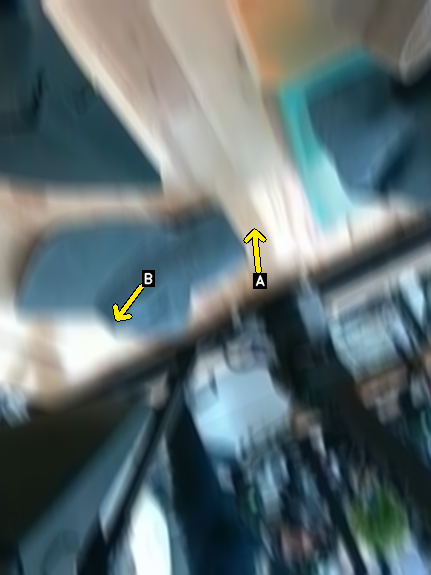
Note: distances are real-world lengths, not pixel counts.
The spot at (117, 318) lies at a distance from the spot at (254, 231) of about 18.9 centimetres.
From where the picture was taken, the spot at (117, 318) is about 53.8 centimetres away.
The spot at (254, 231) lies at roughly 61.7 centimetres from the camera.
